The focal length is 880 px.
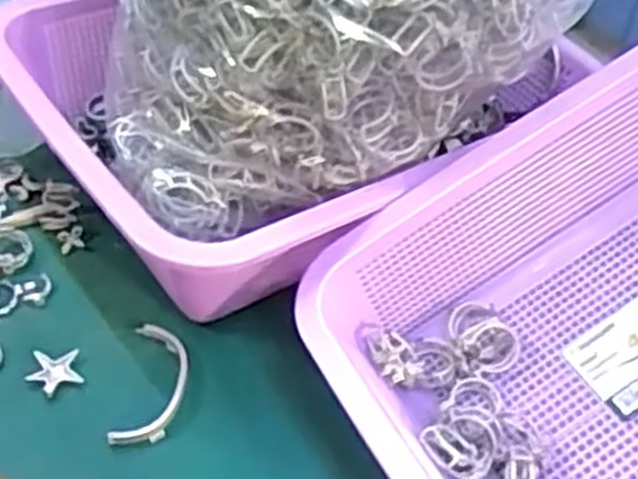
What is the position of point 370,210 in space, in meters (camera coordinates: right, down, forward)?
(0.023, -0.013, 0.394)

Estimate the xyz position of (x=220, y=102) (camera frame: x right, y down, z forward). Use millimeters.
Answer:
(-42, -58, 373)

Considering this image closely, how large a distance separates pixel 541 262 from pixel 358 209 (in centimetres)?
10.5

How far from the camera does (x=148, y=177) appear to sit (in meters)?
0.412

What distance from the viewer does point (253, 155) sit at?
0.395 metres

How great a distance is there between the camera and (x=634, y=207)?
44.3 cm

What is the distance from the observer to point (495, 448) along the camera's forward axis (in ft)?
1.229

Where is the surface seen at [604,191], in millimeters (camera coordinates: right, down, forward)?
(143, -24, 438)

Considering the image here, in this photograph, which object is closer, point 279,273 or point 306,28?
point 306,28

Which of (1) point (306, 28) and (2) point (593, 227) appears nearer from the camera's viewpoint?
(1) point (306, 28)

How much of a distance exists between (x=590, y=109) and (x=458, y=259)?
0.302ft

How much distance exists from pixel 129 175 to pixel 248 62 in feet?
0.326

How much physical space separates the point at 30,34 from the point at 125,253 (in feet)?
0.414

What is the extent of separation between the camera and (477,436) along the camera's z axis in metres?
0.384

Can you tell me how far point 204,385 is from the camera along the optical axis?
0.407 metres

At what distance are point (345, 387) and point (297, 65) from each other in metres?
0.134

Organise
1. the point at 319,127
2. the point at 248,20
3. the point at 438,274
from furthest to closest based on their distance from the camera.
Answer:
the point at 438,274 → the point at 319,127 → the point at 248,20

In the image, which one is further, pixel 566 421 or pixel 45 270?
pixel 45 270

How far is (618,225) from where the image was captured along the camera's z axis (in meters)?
0.441

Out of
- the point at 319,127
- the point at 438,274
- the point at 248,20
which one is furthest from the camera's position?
the point at 438,274

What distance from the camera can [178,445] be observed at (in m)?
0.385

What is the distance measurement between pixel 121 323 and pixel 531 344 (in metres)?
0.195

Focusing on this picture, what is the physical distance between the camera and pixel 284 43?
0.349m
